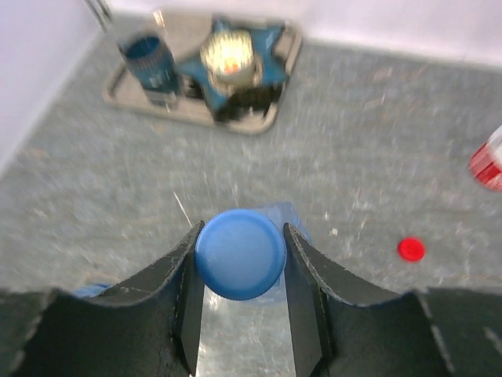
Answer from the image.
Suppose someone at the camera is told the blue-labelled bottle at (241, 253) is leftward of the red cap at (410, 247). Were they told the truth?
yes
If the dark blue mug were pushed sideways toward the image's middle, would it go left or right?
right
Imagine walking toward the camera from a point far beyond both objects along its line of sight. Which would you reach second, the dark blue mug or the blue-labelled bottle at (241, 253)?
the blue-labelled bottle
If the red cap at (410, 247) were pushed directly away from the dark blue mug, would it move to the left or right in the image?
right
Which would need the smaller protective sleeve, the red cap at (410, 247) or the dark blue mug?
the red cap
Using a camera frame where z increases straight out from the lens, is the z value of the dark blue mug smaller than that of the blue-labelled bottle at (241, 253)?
no
